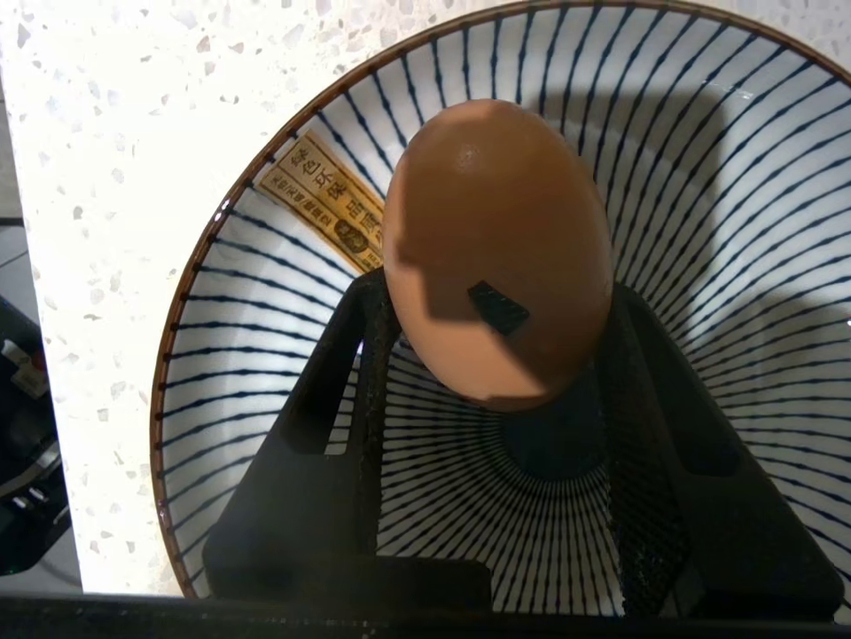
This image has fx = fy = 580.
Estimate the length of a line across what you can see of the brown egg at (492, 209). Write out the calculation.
Real size ≈ 5.4 cm
Edge pixels: (483, 100), (510, 410)
Size in the image = √((510 − 483)² + (410 − 100)²) = 311 px
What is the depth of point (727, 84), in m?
0.103
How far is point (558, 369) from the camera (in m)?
0.102
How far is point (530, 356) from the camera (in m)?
0.099
